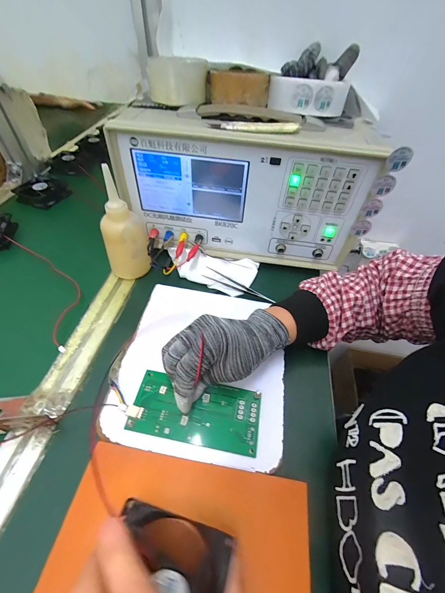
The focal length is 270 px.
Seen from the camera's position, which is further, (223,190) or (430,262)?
(223,190)

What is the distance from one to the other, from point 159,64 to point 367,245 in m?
0.514

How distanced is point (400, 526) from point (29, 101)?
0.906 metres

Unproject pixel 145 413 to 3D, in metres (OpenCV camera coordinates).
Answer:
(-0.080, 0.123, 0.279)

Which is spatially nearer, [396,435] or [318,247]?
[396,435]

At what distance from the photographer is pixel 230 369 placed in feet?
0.862

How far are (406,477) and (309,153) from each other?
32.4cm

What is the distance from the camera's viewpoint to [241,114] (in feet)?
1.133

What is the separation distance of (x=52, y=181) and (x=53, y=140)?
639mm

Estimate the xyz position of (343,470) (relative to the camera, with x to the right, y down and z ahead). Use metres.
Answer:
(0.103, 0.147, 0.224)

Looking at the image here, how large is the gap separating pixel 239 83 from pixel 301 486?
1.520 ft

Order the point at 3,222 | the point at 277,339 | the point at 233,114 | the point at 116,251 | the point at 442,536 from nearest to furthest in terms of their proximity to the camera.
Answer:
the point at 442,536 → the point at 277,339 → the point at 233,114 → the point at 116,251 → the point at 3,222

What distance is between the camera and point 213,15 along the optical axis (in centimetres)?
44.7

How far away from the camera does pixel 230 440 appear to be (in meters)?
0.270

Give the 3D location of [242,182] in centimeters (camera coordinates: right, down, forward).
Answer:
(2.7, -15.7, 36.3)

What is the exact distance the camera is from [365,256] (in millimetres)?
567

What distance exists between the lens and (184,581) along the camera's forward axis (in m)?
0.165

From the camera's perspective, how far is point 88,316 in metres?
0.376

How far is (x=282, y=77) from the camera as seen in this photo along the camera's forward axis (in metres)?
0.355

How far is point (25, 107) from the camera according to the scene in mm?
595

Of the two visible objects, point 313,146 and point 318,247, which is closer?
point 313,146

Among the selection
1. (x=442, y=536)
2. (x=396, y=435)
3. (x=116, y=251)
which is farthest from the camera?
(x=116, y=251)

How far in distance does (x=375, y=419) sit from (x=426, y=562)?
0.087 meters
